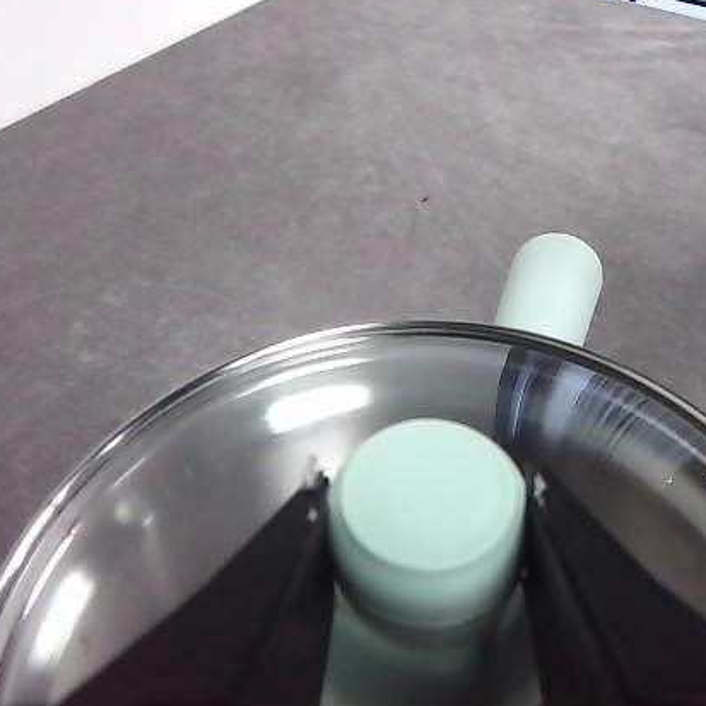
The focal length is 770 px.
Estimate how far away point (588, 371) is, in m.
0.185
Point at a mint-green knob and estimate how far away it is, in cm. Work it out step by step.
Location: (428, 500)
Opposite edges: (427, 419), (427, 626)
Size in the image = 626 - 419 = 207 px
Real size: about 3.1 cm
Distance = focal length * real size / size in the image = 770 * 3.1 / 207 = 11.5 cm
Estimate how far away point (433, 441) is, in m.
0.120
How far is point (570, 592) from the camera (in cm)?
8.4
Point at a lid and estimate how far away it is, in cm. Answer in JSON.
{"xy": [154, 511], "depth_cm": 16.5}
